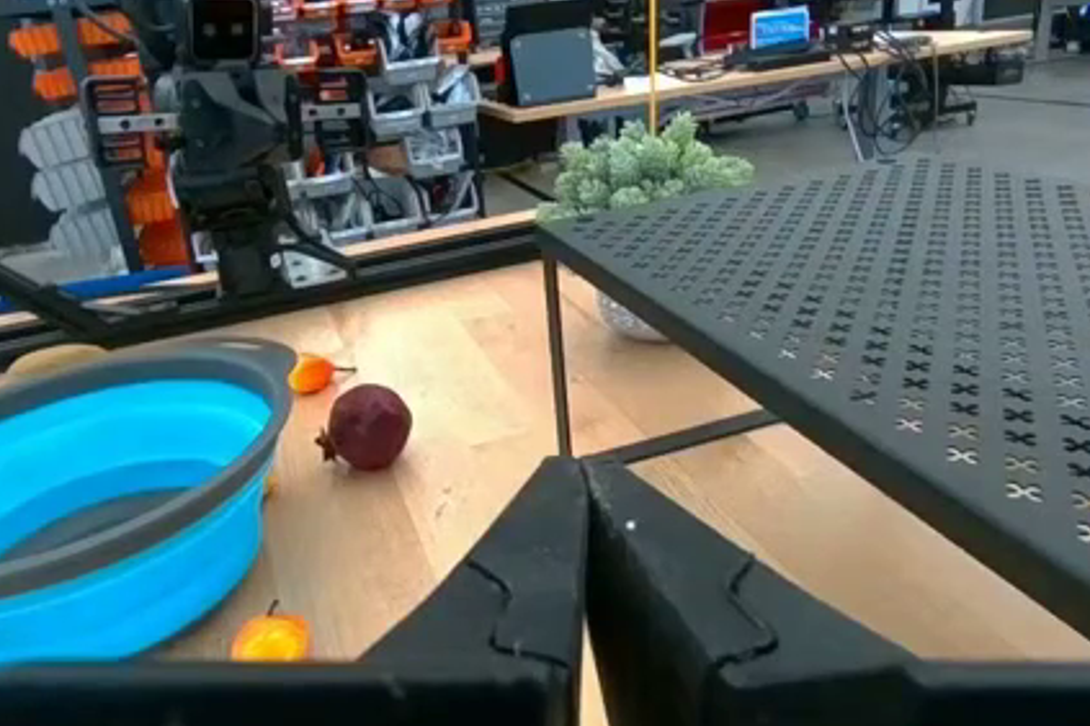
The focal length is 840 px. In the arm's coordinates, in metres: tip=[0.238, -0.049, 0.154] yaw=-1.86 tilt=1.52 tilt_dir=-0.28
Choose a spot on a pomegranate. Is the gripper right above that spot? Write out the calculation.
Pomegranate: pixel (367, 433)
Where the gripper would land: below the picture
Offset right in the picture ≈ -0.089 m
Offset up in the picture ≈ 0.255 m
Picture right, in the arm's axes = (cos(yaw), sin(yaw)) = (cos(-1.86), sin(-1.86)) = (-0.285, -0.958)
Picture up, in the arm's axes = (-sin(yaw), cos(yaw)) = (0.958, -0.285)
Move = offset right * picture right + offset up * picture up = -0.089 * (-0.285, -0.958) + 0.255 * (0.958, -0.285) = (0.270, 0.013) m
Target = tip + move = (0.238, -0.049) + (0.270, 0.013) = (0.508, -0.036) m
Length of the move = sqrt(0.270^2 + 0.013^2) = 0.270 m
Lined up (within 0.02 m)? 0.270 >= 0.02, so no
